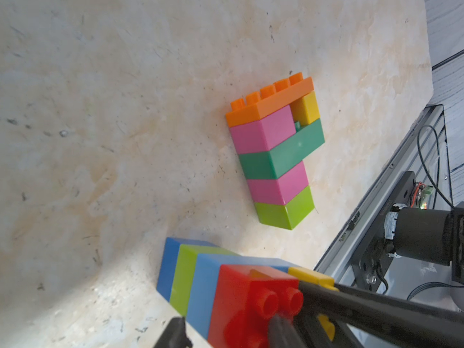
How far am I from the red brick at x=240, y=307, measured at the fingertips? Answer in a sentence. The red brick at x=240, y=307 sits 1.6 centimeters from the gripper's fingertips.
